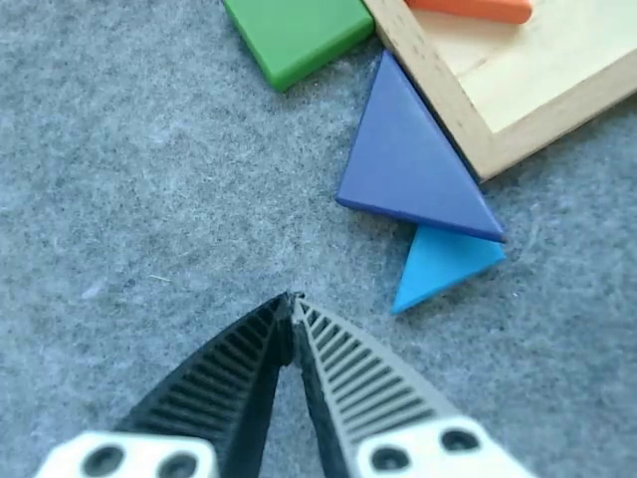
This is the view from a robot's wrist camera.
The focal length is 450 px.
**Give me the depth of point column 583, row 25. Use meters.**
0.128m

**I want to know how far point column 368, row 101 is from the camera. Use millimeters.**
129mm

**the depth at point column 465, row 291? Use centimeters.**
12.9cm

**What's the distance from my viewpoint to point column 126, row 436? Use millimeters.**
75mm

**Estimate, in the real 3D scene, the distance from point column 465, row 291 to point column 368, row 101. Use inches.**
2.4in

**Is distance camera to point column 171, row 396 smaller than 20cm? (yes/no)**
yes

